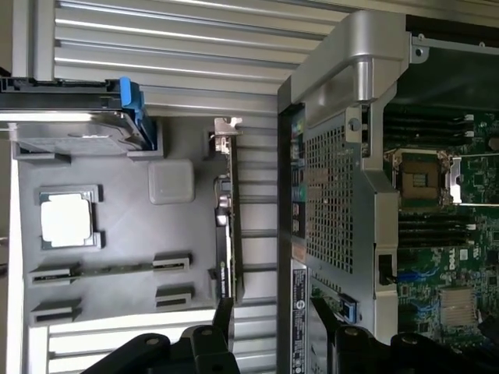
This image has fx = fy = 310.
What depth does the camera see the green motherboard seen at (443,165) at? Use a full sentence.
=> The camera's distance to the green motherboard seen at (443,165) comes out to 37.6 cm.
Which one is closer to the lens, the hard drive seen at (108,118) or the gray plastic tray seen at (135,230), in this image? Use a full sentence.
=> Of the hard drive seen at (108,118) and the gray plastic tray seen at (135,230), nearest the camera position is the hard drive.
